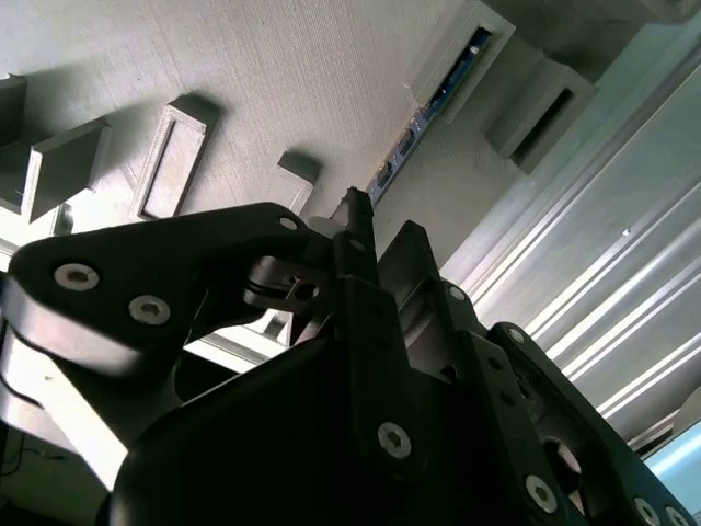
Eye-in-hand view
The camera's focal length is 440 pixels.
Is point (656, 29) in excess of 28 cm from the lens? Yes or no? no
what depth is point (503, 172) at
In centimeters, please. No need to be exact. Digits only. 18
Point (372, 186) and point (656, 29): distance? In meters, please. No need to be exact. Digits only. 0.12
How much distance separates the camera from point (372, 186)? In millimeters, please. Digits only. 180
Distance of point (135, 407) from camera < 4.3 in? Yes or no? yes
